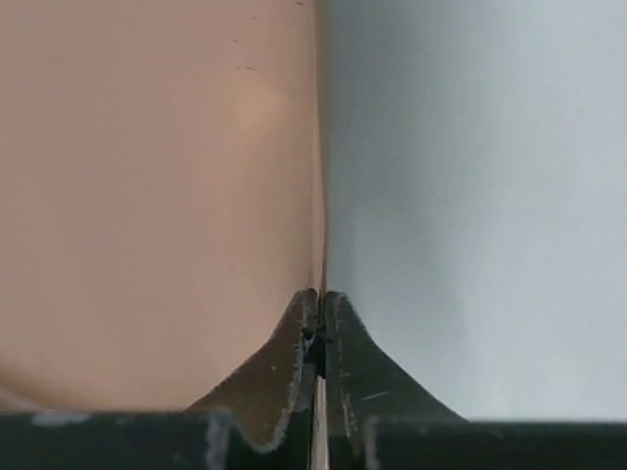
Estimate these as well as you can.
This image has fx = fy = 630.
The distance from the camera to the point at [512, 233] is 16.7 centimetres.
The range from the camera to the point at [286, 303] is 18.3 centimetres.
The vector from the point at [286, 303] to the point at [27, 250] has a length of 9.8 centimetres.
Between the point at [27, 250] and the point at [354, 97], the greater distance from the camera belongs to the point at [27, 250].
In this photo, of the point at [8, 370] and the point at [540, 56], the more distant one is the point at [8, 370].
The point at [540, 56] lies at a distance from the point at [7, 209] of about 17.6 centimetres.
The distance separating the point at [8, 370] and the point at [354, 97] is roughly 16.9 centimetres.
